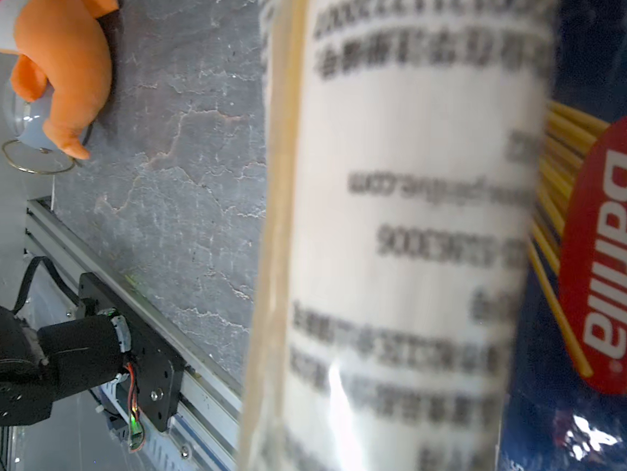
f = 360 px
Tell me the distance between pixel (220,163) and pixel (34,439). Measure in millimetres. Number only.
570
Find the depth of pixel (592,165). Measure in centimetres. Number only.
10.8
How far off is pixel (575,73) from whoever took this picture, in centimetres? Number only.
11.1
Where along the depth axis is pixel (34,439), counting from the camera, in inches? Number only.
23.9
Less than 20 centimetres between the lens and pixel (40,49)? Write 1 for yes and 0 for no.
0
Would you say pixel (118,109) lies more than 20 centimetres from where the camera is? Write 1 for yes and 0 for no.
1
